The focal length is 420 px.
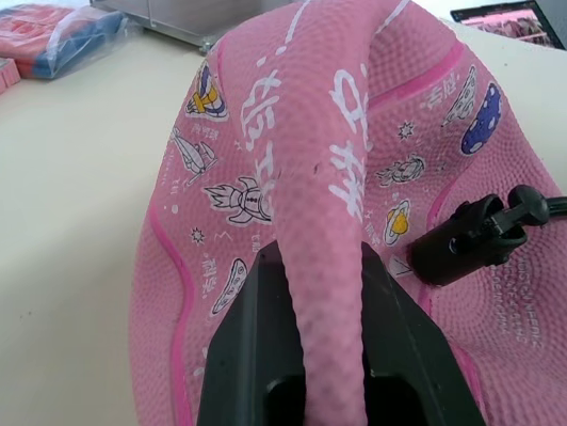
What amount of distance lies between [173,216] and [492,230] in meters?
0.094

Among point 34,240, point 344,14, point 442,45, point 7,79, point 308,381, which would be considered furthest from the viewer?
point 7,79

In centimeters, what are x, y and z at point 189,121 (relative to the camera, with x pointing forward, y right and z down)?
(12.6, -2.8, -2.8)

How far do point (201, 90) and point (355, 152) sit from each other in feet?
0.219

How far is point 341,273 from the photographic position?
6.1 centimetres

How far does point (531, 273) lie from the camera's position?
12.9cm

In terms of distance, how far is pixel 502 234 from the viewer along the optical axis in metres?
0.113

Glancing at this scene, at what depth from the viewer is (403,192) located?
0.415ft

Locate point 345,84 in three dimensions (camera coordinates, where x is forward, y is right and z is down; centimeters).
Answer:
(7.2, 1.1, -2.2)

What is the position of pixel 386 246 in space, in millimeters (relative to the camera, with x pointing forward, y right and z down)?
(132, 32, 10)

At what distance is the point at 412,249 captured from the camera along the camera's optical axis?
136mm

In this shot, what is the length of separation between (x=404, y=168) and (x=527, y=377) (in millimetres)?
60

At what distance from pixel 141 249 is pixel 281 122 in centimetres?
9.6

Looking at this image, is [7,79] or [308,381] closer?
[308,381]

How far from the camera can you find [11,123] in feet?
1.034

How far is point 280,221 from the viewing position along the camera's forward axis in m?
0.066

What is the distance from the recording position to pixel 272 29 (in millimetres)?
89

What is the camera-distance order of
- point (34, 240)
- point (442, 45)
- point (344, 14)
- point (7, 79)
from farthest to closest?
point (7, 79)
point (34, 240)
point (442, 45)
point (344, 14)

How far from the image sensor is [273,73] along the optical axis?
77 mm

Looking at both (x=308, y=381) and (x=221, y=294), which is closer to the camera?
(x=308, y=381)

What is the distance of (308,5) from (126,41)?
1.424ft

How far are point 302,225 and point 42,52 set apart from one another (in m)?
0.393

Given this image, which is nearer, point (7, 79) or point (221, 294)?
point (221, 294)
